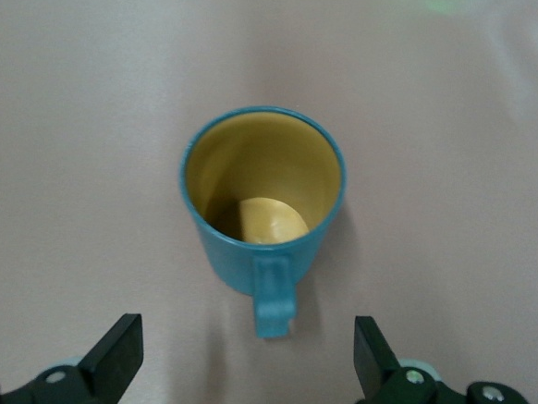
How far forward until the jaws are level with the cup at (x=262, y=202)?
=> 0.102 m
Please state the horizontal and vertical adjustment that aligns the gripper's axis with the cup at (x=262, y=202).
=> Right: 0.003 m, up: 0.042 m
